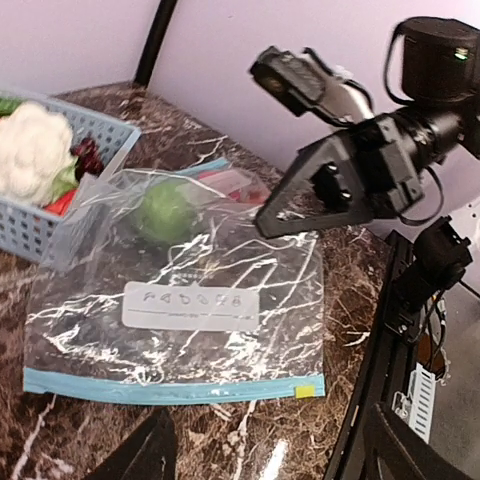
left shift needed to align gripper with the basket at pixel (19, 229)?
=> Yep.
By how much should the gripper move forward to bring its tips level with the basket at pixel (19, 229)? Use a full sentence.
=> In the gripper's forward direction, the gap from the tips to the basket at pixel (19, 229) measures 18.8 centimetres.
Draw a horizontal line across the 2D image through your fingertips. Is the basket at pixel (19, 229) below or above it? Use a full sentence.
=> In the 2D image, the basket at pixel (19, 229) is above the fingertips.
